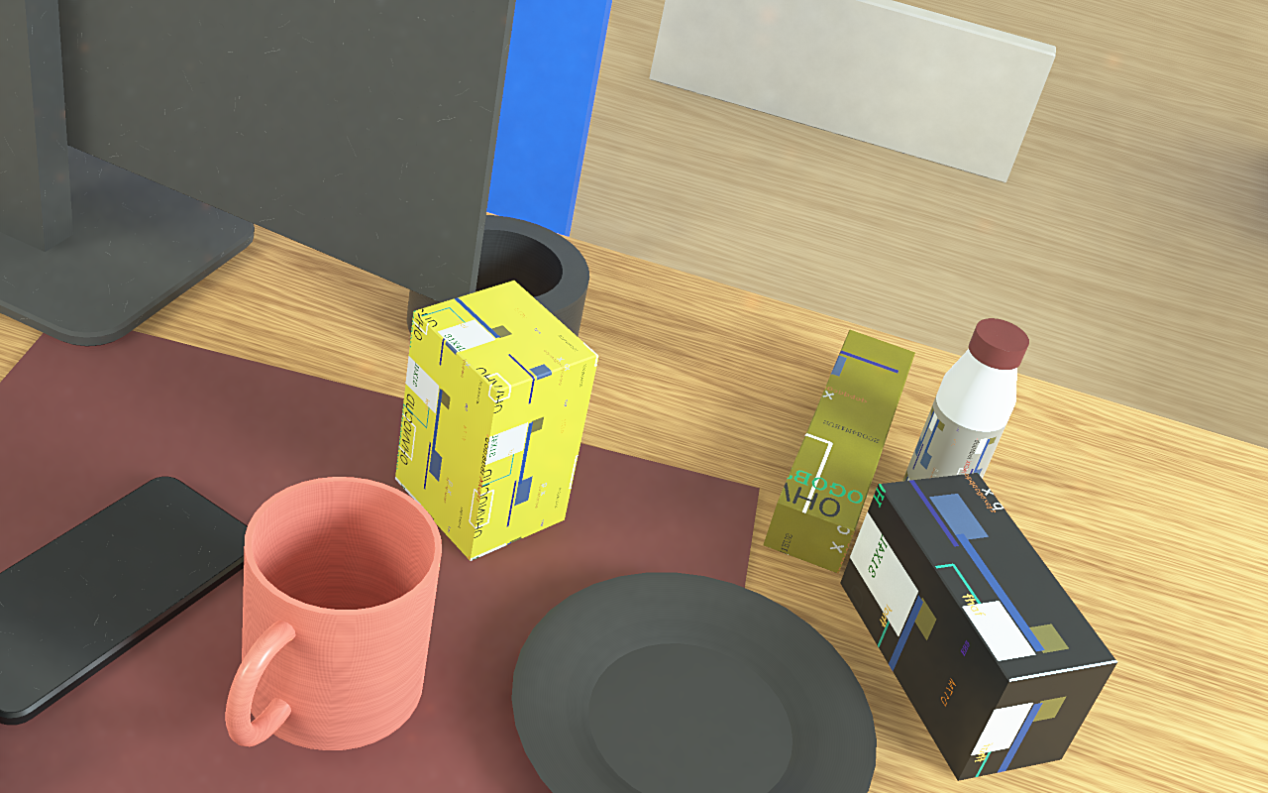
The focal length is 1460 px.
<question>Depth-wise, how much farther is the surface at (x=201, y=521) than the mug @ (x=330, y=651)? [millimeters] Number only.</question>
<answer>125</answer>
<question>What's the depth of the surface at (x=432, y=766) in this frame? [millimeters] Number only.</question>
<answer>667</answer>
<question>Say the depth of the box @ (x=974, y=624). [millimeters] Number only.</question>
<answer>695</answer>
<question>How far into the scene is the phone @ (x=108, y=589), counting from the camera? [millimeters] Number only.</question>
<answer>702</answer>
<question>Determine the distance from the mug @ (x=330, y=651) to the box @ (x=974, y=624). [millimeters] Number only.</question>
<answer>300</answer>
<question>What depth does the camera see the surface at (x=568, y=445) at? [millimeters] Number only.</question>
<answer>767</answer>
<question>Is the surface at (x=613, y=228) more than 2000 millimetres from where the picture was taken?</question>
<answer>Yep</answer>
